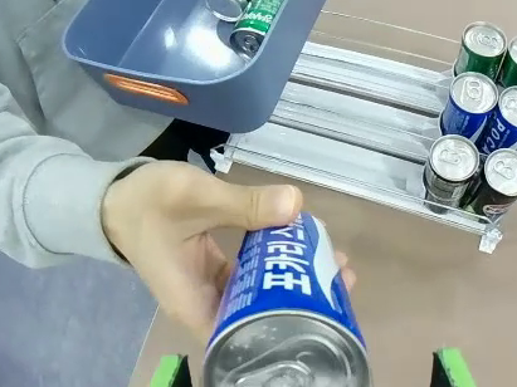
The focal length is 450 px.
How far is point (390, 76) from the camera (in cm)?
61.5
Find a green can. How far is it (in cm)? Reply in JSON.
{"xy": [253, 27], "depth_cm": 35.4}
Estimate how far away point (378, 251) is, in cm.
55.1
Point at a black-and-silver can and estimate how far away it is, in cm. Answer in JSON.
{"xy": [452, 166], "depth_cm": 44.4}
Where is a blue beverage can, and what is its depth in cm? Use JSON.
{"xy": [471, 103], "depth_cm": 44.2}
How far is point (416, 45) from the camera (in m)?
0.630
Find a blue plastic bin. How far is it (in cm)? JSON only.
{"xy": [144, 37], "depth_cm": 41.9}
